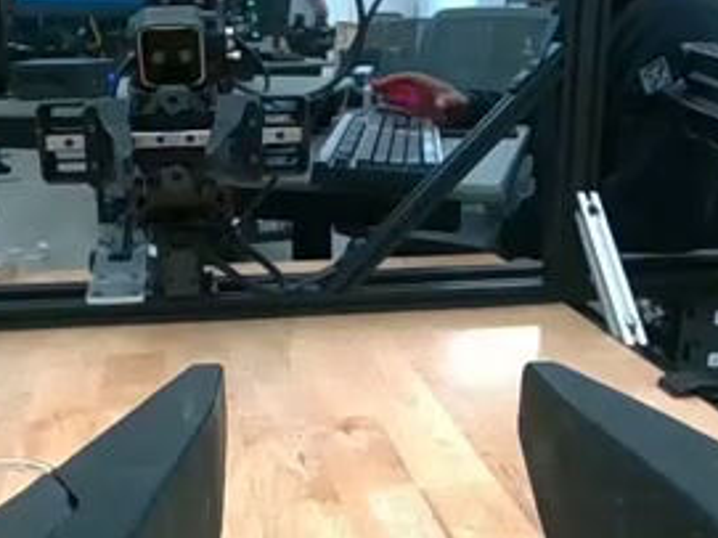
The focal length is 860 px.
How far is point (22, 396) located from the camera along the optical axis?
1.952ft

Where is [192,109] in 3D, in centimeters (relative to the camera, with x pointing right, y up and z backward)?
(-11.4, 10.8, -57.3)

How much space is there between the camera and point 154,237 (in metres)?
0.750

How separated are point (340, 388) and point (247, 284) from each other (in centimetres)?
19.3

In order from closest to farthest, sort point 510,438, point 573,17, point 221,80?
1. point 510,438
2. point 221,80
3. point 573,17

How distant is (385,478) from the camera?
0.506 metres

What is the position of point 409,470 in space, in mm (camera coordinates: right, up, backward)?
(29, -119, -518)

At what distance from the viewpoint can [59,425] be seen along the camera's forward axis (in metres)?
0.553

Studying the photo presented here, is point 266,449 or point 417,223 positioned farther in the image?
point 417,223

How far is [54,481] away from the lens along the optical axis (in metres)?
0.073

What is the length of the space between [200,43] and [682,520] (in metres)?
0.545

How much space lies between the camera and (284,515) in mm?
465

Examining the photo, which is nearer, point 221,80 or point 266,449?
point 266,449

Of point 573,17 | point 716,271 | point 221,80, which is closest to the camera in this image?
point 221,80

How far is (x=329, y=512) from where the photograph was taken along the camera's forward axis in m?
0.470

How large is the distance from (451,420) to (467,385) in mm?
59

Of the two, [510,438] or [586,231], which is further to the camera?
[586,231]

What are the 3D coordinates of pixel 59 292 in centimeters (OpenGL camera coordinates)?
(-27.3, -2.2, -76.3)

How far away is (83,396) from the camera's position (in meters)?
0.599

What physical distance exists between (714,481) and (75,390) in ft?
1.905

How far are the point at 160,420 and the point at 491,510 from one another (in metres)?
0.420

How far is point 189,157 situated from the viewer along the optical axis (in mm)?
580

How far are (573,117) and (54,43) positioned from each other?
794 mm
